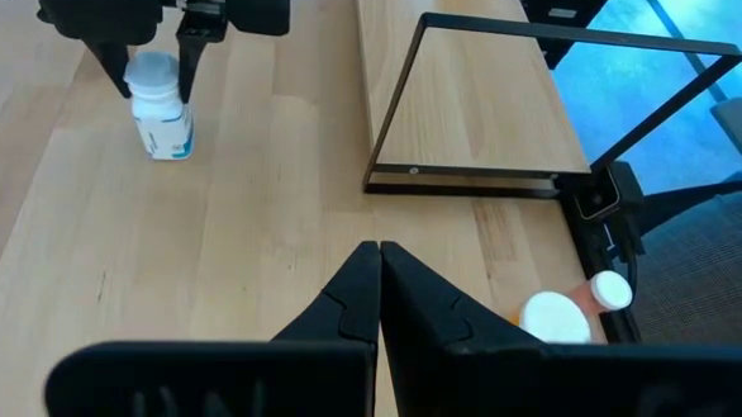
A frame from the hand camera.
<question>Up or down, and how much, to bring the fingers in line with the white bottle at pixel x=163, y=117 in the wrist camera picture?</question>
<answer>0.3 cm up</answer>
<question>What's the approach-axis offset to the white bottle at pixel x=163, y=117 from the fingertips?</question>
<answer>21.8 cm</answer>
<question>The white bottle at pixel x=163, y=117 left of the gripper?</question>
<answer>yes</answer>
